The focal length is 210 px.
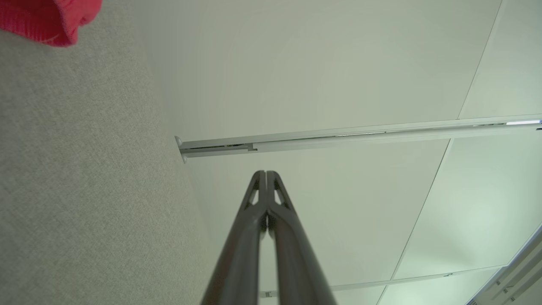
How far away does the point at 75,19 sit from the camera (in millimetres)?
129

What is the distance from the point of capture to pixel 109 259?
180 millimetres

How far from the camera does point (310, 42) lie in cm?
60.5

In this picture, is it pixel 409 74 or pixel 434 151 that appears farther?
pixel 434 151

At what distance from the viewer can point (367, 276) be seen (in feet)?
4.05

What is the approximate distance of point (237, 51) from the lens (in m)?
0.60

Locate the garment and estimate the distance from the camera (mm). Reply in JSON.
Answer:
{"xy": [49, 18], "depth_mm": 131}

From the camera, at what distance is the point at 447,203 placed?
1.01 metres

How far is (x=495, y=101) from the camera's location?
72.3 cm

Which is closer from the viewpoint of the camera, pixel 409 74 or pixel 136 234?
pixel 136 234

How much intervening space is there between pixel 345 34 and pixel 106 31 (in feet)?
1.91

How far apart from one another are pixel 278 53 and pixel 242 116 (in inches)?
8.65

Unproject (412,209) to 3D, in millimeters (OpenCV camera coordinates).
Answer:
(696, 281, 1000)

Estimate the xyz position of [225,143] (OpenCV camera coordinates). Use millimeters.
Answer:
(-160, -30, 746)

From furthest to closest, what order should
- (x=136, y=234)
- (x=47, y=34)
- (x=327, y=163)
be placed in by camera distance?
(x=327, y=163) > (x=136, y=234) > (x=47, y=34)

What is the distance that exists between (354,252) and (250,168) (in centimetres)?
79.8

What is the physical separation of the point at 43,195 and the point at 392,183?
40.98 inches

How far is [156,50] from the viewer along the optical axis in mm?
581
